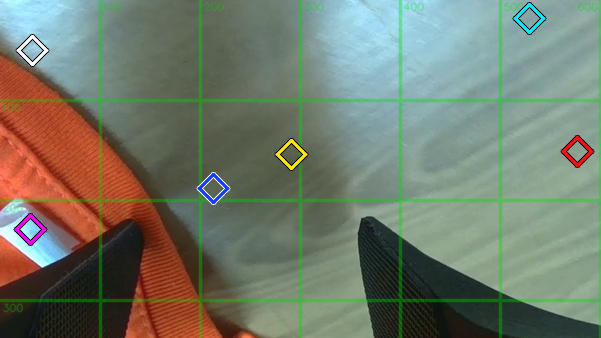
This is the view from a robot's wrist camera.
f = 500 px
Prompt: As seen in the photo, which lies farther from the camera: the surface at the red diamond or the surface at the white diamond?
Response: The surface at the red diamond.

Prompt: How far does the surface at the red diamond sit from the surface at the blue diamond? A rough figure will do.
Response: 12 cm.

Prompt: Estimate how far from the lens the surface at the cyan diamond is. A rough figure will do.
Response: 14 cm.

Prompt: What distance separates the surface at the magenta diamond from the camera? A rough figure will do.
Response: 13 cm.

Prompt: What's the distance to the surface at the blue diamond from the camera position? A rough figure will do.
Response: 15 cm.

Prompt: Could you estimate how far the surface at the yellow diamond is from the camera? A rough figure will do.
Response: 15 cm.

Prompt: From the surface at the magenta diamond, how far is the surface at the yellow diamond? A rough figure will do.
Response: 8 cm.

